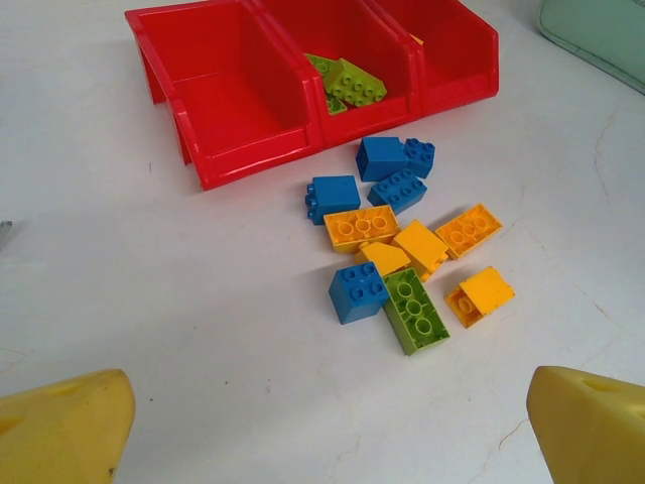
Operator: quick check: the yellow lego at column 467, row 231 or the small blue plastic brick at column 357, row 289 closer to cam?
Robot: the small blue plastic brick
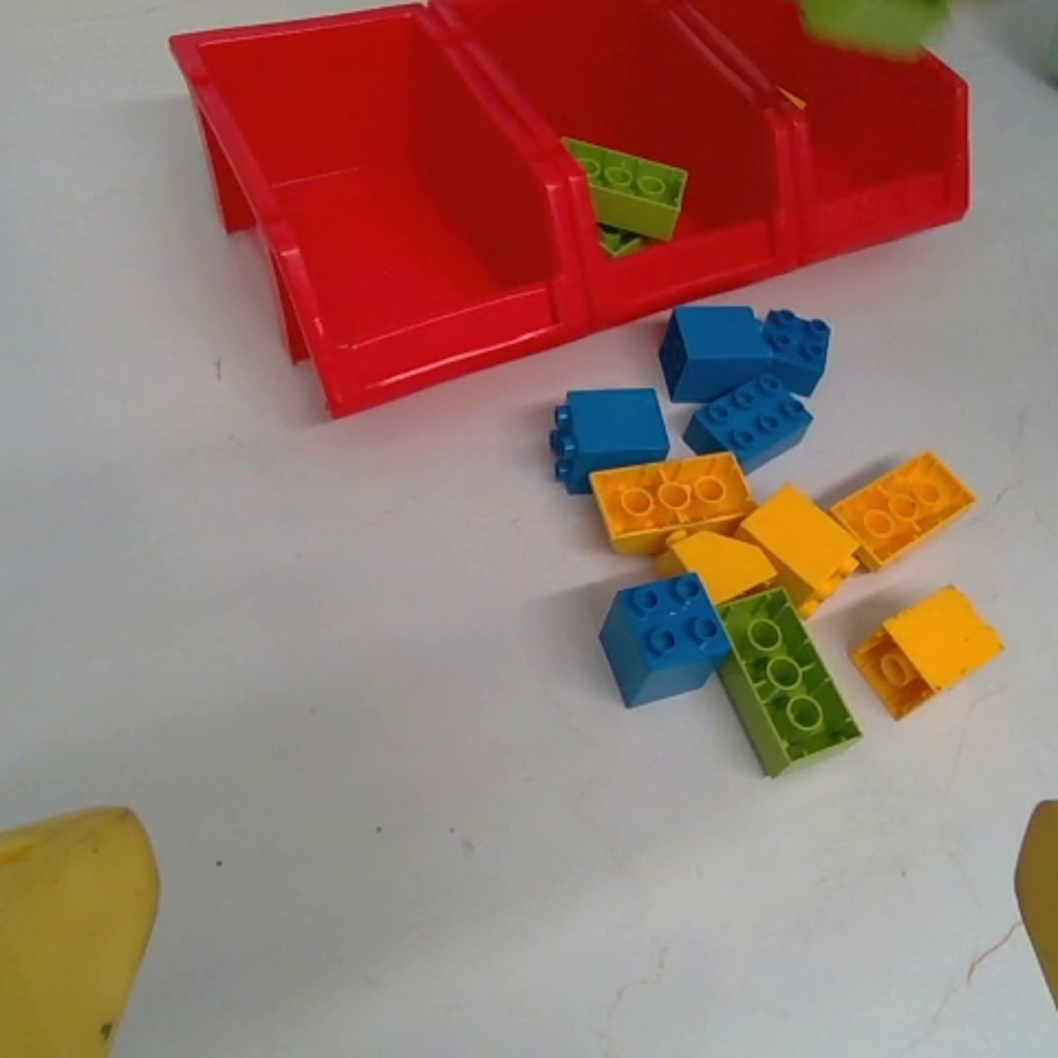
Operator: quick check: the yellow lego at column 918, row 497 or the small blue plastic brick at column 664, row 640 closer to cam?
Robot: the small blue plastic brick
